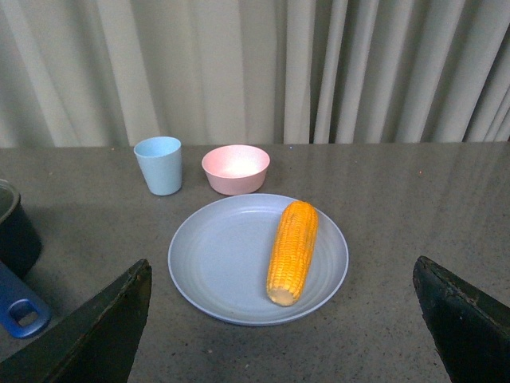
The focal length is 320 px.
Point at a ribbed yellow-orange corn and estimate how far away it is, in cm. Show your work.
Position in the image: (292, 251)
Edges: (273, 248), (312, 258)
Apparent size = sqrt((312 - 273)^2 + (258 - 248)^2) = 40 px
Real size: about 4.8 cm
Depth = focal length * real size / apparent size = 320 * 4.8 / 40 = 38.4 cm
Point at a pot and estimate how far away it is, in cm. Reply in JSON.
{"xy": [12, 232], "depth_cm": 38.0}
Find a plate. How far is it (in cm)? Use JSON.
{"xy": [215, 271], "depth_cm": 39.9}
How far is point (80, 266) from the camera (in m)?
0.41
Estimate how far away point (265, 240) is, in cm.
44.6
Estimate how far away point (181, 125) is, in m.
0.73
